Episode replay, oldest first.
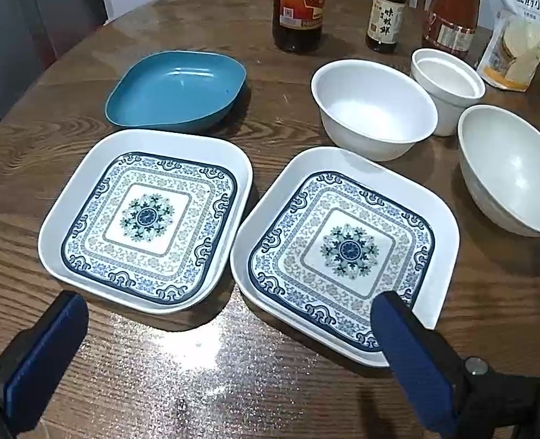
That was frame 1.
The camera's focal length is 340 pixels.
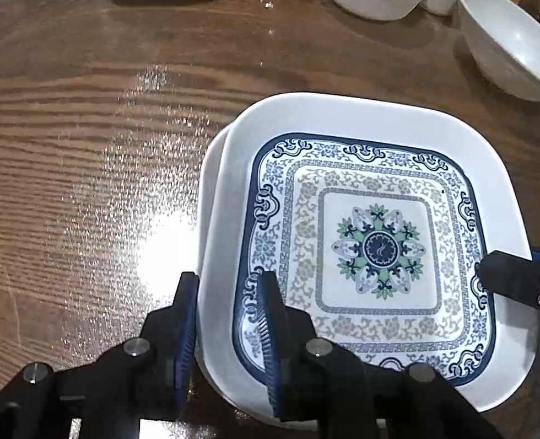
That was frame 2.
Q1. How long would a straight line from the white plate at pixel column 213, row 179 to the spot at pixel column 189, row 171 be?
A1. The white plate at pixel column 213, row 179 and the spot at pixel column 189, row 171 sit about 1.4 inches from each other.

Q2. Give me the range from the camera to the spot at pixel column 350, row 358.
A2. The camera depth at the spot at pixel column 350, row 358 is 3.0 inches.

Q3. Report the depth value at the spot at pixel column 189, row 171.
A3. From where the picture was taken, the spot at pixel column 189, row 171 is about 7.0 inches away.

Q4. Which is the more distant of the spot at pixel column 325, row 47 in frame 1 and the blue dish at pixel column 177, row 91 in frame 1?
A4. From the camera's viewpoint, the farther of the spot at pixel column 325, row 47 in frame 1 and the blue dish at pixel column 177, row 91 in frame 1 is the spot at pixel column 325, row 47 in frame 1.

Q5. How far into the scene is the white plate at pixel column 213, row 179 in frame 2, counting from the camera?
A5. The depth of the white plate at pixel column 213, row 179 in frame 2 is 5.8 inches.

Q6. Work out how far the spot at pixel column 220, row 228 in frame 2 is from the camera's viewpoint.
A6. The camera is separated from the spot at pixel column 220, row 228 in frame 2 by 5.3 inches.

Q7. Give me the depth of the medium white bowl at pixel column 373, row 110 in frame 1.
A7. The medium white bowl at pixel column 373, row 110 in frame 1 sits 12.6 inches from the camera.

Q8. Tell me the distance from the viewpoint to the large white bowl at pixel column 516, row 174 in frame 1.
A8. Seen from the camera, the large white bowl at pixel column 516, row 174 in frame 1 lies at a depth of 10.9 inches.

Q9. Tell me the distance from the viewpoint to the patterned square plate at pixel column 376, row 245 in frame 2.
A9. The patterned square plate at pixel column 376, row 245 in frame 2 appears at a camera distance of 5.9 inches.

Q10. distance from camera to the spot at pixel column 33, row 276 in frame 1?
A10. The z-distance from the camera to the spot at pixel column 33, row 276 in frame 1 is 8.5 inches.

